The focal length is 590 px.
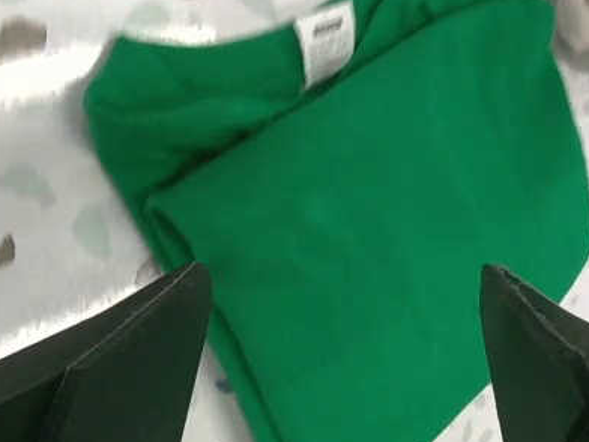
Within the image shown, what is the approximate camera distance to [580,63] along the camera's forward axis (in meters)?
0.38

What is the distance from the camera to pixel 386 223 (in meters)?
0.26

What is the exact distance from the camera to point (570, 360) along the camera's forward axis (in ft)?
0.27

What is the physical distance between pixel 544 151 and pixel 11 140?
24.9 centimetres

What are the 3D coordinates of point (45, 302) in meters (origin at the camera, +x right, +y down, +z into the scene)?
(-0.082, 0.027, 0.210)

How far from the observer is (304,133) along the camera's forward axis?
0.23m

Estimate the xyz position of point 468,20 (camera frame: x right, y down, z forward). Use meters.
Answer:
(0.085, -0.099, 0.274)

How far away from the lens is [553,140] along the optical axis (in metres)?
0.30

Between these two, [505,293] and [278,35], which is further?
[278,35]

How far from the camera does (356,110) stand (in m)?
0.24

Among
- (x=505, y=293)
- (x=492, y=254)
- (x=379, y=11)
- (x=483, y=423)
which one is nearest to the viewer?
(x=505, y=293)

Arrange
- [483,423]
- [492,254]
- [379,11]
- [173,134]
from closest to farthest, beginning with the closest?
[173,134] → [379,11] → [492,254] → [483,423]

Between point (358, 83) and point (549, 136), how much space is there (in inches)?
5.04

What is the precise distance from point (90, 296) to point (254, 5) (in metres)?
0.13

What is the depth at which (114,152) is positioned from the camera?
207 mm

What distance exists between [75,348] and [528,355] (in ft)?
0.25

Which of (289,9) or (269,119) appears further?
(289,9)

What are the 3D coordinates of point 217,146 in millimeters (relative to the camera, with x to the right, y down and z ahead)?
(-28, -27, 217)

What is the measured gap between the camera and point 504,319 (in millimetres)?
120

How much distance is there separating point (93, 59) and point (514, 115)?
0.20 m

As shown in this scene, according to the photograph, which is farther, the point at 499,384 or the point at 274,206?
the point at 274,206

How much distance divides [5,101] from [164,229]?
6.4cm

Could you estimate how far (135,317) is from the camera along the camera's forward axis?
11.1cm
